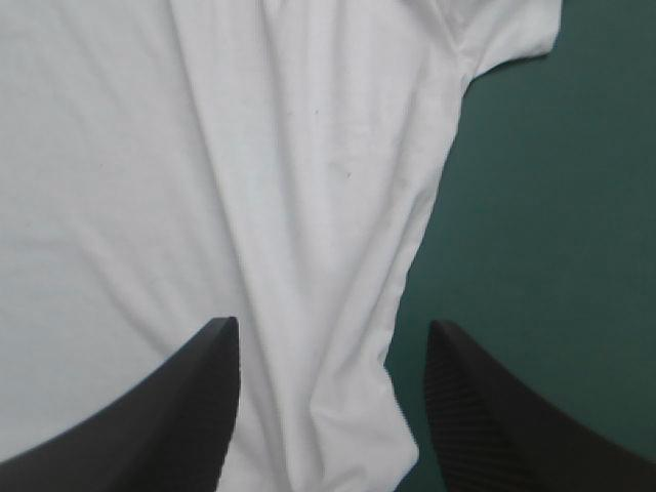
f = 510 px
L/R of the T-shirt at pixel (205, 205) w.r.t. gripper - Left.
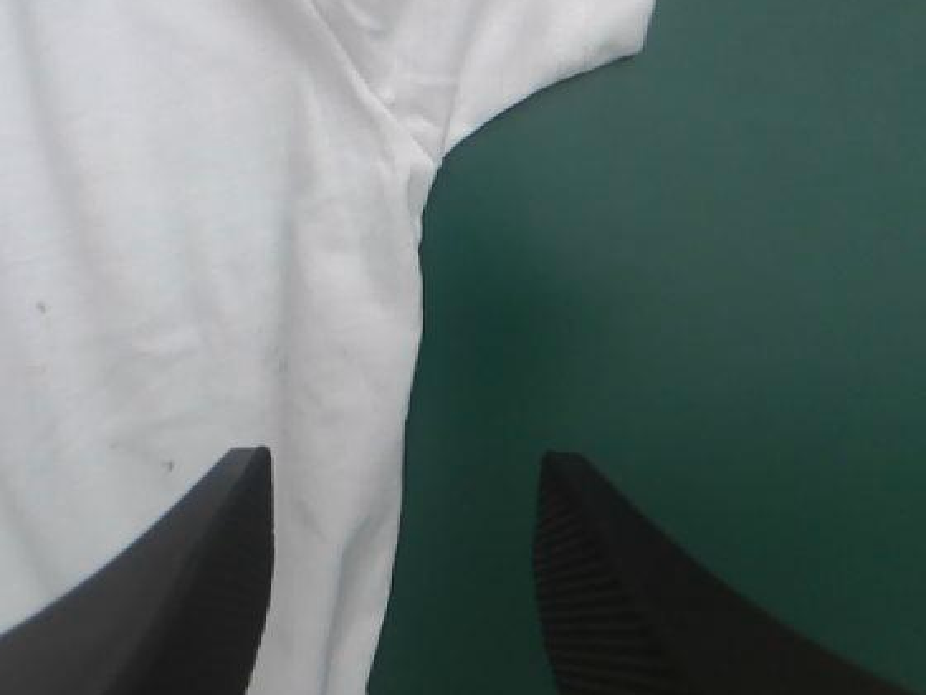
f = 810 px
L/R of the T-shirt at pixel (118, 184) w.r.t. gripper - Left.
